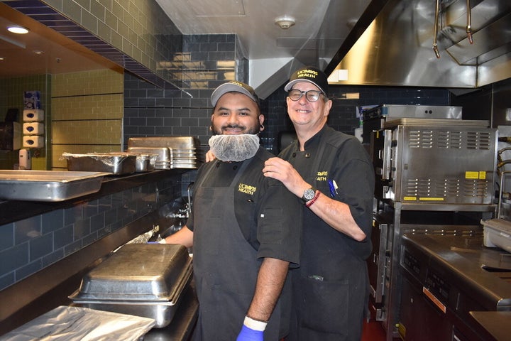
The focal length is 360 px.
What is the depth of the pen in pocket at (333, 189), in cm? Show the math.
Endpoints: (331, 179), (334, 196)
True span ≈ 8.4 cm
Span in pixels = sqrt((334 - 331)^2 + (196 - 179)^2) = 17 px
Distance = focal length * true span / span in pixels = 360 * 8.4 / 17 = 177.9 cm
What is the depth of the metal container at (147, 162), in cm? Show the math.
Endpoints: (135, 161), (156, 161)
True span ≈ 15.0 cm
Span in pixels = 156 - 135 = 21 px
Distance = focal length * true span / span in pixels = 360 * 15.0 / 21 = 257.1 cm
